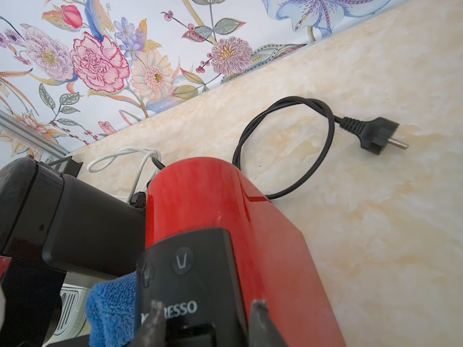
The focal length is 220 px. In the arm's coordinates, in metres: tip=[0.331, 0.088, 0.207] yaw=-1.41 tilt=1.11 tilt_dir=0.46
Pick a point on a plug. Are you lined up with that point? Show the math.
Plug: pixel (379, 137)
Where the gripper would land if it went straight down: (208, 318)
Error right in the image ≈ 0.127 m
Error up in the image ≈ 0.174 m
Image right, in the arm's axes = (cos(yaw), sin(yaw)) = (cos(-1.41), sin(-1.41)) = (0.160, -0.987)
Image up, in the arm's axes = (-sin(yaw), cos(yaw)) = (0.987, 0.160)
Move = error right * image right + error up * image up = 0.127 * (0.160, -0.987) + 0.174 * (0.987, 0.160) = (0.192, -0.098) m
New position = tip + move = (0.331, 0.088) + (0.192, -0.098) = (0.523, -0.010) m
Length of the move = sqrt(0.192^2 + (-0.098)^2) = 0.216 m
Lined up (within 0.02 m)? 0.216 >= 0.02, so no
